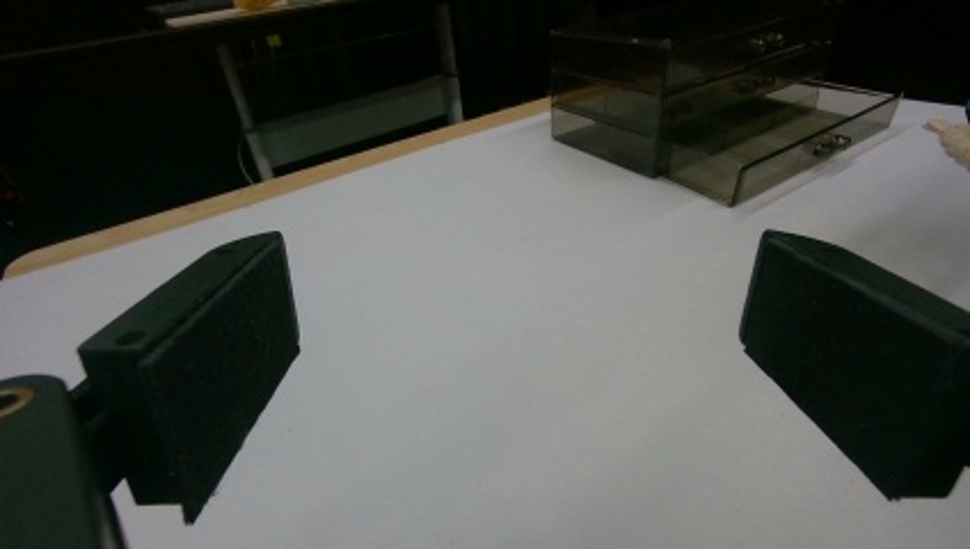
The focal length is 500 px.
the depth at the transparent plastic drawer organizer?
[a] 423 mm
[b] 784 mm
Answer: a
